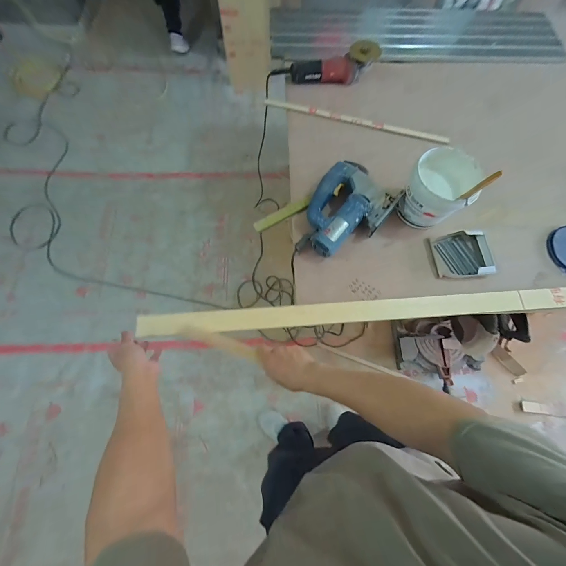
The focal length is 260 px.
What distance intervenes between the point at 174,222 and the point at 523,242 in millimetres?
1567

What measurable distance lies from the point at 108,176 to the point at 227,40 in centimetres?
114.0

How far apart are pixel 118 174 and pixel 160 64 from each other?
3.739ft

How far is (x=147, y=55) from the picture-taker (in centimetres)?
204.7

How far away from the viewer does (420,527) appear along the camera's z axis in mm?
219

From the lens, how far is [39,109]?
174.3cm

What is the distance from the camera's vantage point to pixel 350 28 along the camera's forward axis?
169.5 centimetres

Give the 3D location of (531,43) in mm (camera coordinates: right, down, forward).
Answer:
(858, -827, 887)

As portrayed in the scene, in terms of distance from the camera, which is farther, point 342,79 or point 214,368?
point 214,368

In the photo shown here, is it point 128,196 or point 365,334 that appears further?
point 128,196

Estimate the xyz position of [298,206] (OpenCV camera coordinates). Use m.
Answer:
(0.043, -0.214, 0.718)

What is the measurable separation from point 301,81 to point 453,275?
0.79 m

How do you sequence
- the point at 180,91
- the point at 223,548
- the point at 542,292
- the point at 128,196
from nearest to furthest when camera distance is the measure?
the point at 542,292 → the point at 223,548 → the point at 128,196 → the point at 180,91

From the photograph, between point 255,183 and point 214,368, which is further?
point 255,183

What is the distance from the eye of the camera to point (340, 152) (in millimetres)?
1042

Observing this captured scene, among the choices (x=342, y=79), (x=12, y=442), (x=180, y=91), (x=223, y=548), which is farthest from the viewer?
(x=180, y=91)

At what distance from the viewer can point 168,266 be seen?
1458mm

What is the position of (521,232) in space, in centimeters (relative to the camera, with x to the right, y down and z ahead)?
(68.1, -14.4, 73.4)

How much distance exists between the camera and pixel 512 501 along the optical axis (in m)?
0.22

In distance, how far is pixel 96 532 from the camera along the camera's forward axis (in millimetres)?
279

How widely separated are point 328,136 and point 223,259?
84.4cm

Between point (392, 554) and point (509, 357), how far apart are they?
5.155 ft

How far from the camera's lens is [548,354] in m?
1.31
